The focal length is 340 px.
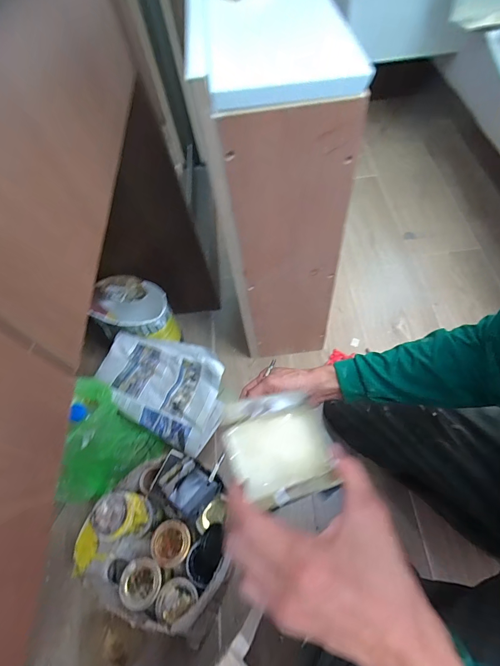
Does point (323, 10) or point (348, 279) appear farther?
point (348, 279)

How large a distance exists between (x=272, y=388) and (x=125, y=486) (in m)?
0.373

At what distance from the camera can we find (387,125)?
3.744 feet

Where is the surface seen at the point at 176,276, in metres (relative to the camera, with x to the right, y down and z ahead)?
(-0.184, -0.143, 0.879)

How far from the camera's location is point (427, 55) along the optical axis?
36.32 inches

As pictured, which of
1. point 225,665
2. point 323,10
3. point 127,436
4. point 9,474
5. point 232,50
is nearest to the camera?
point 9,474

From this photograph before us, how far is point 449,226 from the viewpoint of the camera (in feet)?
3.268

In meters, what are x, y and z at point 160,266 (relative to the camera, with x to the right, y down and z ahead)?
(-0.217, -0.162, 0.847)

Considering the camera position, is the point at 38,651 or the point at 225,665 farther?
the point at 38,651

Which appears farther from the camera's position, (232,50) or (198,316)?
(198,316)

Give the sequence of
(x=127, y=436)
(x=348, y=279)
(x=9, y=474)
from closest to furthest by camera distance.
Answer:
(x=9, y=474) < (x=127, y=436) < (x=348, y=279)

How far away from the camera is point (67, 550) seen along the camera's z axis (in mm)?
668

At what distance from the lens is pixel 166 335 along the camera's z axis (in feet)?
2.579

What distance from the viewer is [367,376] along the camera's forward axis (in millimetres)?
448

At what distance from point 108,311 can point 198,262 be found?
0.768 ft

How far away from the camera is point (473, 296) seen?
87.4 centimetres

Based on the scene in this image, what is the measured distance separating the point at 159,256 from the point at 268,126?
1.635 ft

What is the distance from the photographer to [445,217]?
3.315ft

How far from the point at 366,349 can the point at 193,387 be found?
0.435 m

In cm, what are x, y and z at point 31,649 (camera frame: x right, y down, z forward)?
(-37.4, 54.7, 59.5)

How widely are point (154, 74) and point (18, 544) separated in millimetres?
984

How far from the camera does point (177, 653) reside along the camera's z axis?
584 millimetres

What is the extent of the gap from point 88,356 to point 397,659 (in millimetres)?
855
